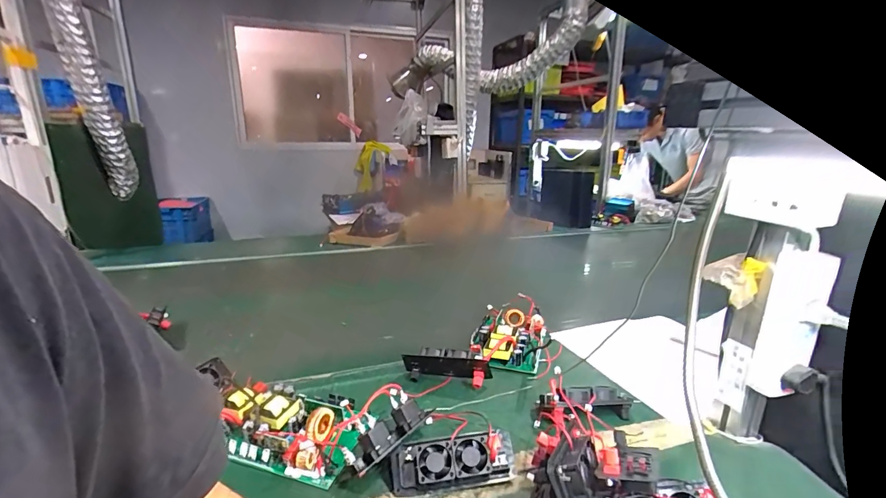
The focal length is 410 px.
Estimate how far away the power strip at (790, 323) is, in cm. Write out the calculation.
Edge pixels: (812, 251), (766, 396)
Physical size ≈ 17.8 cm
Apparent size = sqrt((812 - 766)^2 + (396 - 251)^2) = 152 px
Depth = focal length * physical size / apparent size = 410 * 17.8 / 152 = 48.0 cm
